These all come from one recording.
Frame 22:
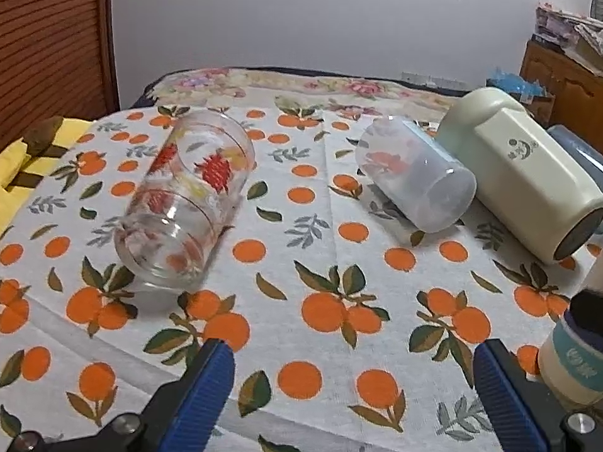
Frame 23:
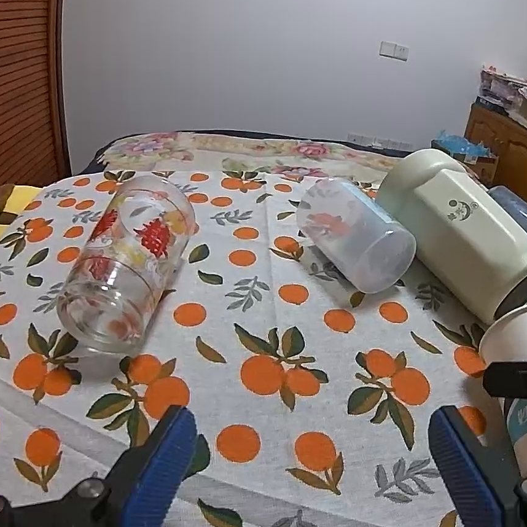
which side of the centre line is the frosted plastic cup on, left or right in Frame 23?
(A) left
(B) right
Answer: (B) right
